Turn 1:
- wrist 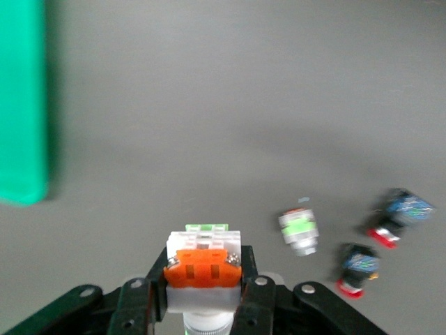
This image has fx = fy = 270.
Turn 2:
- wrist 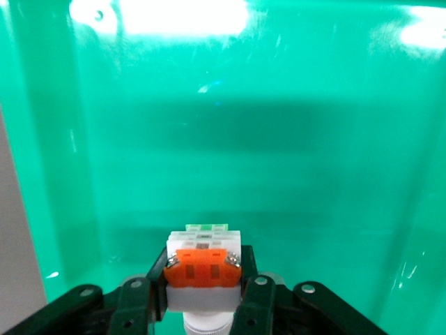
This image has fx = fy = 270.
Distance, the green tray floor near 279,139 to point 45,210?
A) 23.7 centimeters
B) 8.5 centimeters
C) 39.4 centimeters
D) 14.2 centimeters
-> D
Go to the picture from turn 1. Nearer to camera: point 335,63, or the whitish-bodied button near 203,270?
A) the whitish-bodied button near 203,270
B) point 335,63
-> A
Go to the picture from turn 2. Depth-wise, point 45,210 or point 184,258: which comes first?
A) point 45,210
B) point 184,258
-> B
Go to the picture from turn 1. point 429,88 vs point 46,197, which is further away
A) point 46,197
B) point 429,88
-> A
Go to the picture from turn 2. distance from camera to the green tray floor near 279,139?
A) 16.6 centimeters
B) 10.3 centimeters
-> A
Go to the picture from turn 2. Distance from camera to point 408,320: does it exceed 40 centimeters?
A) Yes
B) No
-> B
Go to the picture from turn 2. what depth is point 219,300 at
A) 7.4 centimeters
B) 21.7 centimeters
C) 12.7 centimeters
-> C
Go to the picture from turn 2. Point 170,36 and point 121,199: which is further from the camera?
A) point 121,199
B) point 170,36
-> A
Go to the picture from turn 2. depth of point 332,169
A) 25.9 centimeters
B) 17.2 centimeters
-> B
